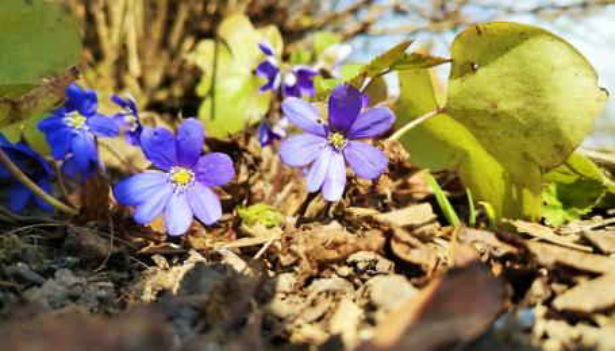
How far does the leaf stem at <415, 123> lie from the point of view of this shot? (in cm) 26.5 cm
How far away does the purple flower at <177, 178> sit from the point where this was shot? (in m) 0.246 m
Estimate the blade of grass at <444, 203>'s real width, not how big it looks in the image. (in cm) 0.3 cm
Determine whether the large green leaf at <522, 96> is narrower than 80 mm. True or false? True
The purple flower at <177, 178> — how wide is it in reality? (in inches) 1.0 in
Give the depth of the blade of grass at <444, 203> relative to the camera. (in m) 0.259 m
